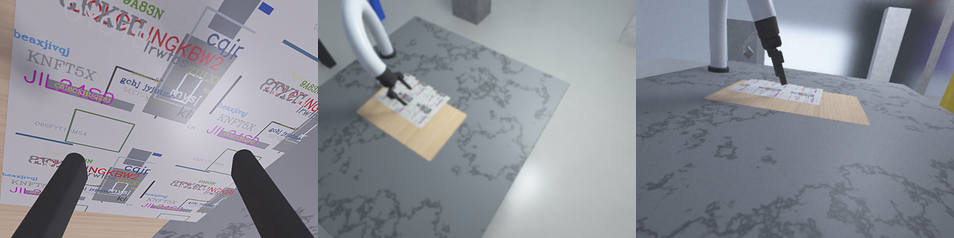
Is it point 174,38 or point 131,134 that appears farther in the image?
point 131,134

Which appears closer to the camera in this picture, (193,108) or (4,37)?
(4,37)

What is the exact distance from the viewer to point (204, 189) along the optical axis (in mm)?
227

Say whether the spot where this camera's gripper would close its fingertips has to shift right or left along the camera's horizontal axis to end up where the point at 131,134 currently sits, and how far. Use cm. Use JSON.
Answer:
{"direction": "left", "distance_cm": 1.9}

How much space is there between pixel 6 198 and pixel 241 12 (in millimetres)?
227

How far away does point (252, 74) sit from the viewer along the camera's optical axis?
13.6cm

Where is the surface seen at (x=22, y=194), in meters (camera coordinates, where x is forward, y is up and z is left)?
(0.195, -0.065, 0.117)

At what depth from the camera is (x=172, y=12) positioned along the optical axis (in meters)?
0.106

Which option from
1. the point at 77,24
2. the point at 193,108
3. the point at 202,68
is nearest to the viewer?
the point at 77,24

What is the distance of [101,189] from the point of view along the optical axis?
20.4 cm

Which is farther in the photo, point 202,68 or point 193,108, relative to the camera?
point 193,108

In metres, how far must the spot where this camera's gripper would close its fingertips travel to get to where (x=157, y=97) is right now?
0.043

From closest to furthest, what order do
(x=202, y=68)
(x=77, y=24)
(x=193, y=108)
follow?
(x=77, y=24)
(x=202, y=68)
(x=193, y=108)

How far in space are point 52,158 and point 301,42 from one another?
0.177 metres

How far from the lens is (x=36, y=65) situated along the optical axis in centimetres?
11.6

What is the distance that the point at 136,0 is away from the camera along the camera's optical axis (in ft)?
0.330

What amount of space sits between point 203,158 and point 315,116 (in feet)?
0.293

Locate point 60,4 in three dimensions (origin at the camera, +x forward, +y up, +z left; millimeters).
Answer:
(98, 49, 43)

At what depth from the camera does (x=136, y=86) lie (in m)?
0.132

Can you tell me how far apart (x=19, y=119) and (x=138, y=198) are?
13.3 cm

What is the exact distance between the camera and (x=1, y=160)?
163 millimetres

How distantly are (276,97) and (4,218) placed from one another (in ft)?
0.864

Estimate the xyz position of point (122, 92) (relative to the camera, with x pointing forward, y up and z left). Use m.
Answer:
(0.134, 0.016, 0.021)

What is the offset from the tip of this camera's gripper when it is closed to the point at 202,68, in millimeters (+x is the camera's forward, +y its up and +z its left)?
(8, 54, -24)

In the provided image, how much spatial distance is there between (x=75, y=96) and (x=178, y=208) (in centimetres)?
17.8

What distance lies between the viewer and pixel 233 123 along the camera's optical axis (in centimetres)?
16.4
